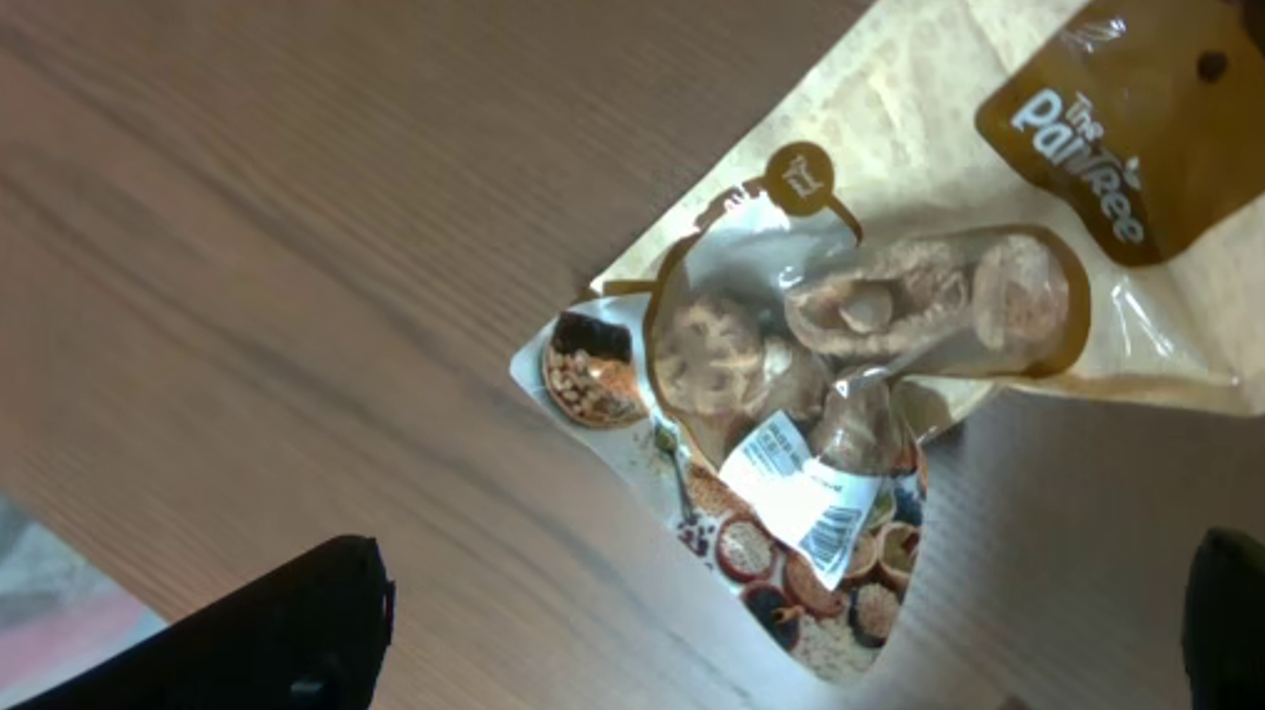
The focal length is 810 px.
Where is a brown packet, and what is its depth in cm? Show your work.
Position in the image: (1047, 105)
Edges: (727, 583), (1259, 55)
Size in pixels = √((1259 - 727)² + (583 - 55)²) = 750 px
Actual size ≈ 20.4 cm
Distance = focal length · actual size / size in pixels = 810 · 20.4 / 750 = 22.0 cm
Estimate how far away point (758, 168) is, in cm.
26.2
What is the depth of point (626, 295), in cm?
27.7
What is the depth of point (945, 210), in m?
0.238
